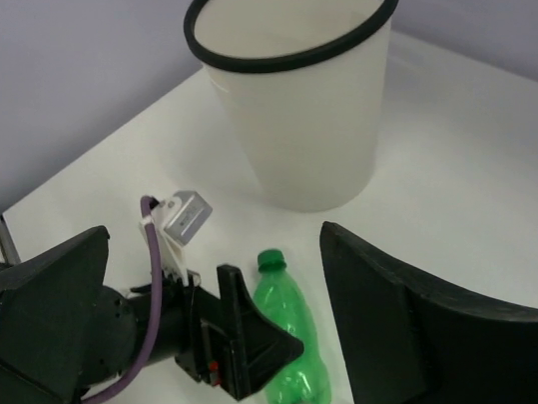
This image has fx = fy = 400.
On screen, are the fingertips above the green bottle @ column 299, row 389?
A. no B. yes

B. yes

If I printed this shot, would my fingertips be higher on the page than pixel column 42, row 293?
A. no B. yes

B. yes

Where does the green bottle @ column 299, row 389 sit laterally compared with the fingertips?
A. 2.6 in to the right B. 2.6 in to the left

A. 2.6 in to the right

